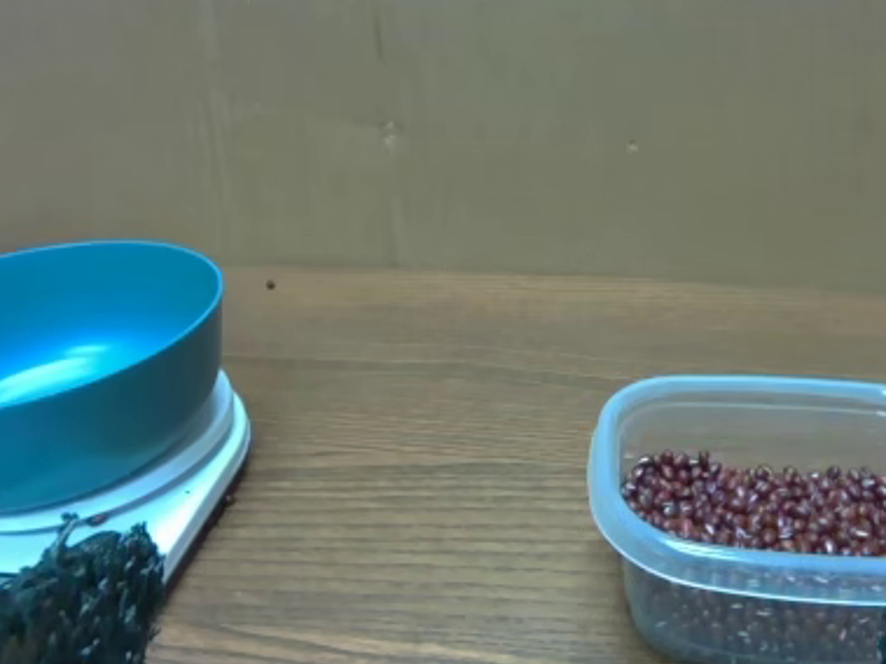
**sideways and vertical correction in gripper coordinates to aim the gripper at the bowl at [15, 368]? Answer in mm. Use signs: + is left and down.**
274, 128

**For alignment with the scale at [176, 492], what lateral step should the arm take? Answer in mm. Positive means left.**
166

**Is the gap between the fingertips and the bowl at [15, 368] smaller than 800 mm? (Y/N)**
Y.

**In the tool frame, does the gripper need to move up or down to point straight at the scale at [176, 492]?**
down

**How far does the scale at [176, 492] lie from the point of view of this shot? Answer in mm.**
349

